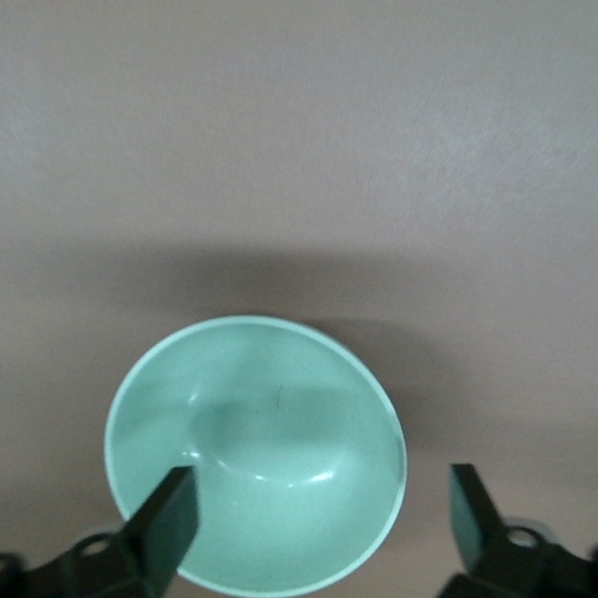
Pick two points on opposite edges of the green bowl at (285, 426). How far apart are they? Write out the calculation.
Real span ≈ 13.4 cm
Edges: (153, 347), (363, 562)
Span in pixels = √((363 − 153)² + (562 − 347)²) = 301 px
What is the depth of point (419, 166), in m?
0.23
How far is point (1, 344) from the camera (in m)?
0.26
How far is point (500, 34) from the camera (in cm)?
21.6
